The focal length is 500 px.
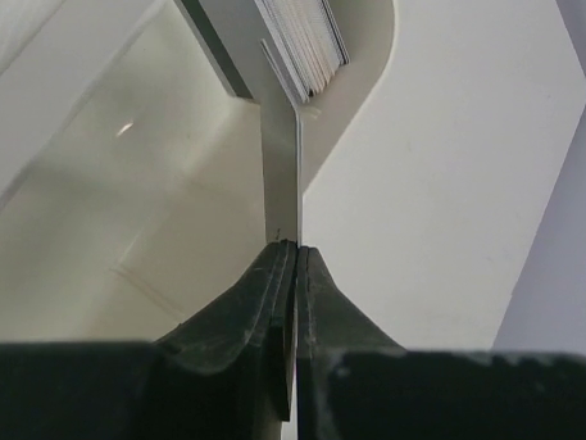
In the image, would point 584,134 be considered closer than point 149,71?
No

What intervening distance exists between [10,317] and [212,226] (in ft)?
0.313

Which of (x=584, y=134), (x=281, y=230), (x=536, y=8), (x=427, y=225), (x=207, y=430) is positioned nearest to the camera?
(x=207, y=430)

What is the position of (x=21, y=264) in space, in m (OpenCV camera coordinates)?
(-0.117, 0.019, 0.220)

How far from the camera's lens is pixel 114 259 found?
0.250 m

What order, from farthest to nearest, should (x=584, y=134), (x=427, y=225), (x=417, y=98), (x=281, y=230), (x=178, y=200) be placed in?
(x=584, y=134) → (x=427, y=225) → (x=417, y=98) → (x=178, y=200) → (x=281, y=230)

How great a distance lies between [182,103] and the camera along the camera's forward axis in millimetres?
248

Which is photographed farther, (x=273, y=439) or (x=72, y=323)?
(x=72, y=323)

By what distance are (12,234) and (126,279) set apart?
6.0 cm

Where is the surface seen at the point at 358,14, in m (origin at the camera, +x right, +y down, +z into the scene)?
(0.031, -0.096, 0.229)

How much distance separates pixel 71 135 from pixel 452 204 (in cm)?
36.5

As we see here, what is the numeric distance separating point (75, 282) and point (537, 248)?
0.642m

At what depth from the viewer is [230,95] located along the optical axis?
0.850ft

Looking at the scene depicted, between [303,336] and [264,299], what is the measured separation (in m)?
0.019

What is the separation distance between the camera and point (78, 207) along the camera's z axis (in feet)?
0.753

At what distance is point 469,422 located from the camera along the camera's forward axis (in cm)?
3.1

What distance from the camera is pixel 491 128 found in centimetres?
49.9

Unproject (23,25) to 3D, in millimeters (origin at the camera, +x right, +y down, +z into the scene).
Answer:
(-104, -76, 194)

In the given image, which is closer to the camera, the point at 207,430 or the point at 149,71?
the point at 207,430

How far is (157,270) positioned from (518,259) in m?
0.552

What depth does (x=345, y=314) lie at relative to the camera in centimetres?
9.0

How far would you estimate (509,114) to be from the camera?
52.0 cm

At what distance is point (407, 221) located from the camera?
43.2cm
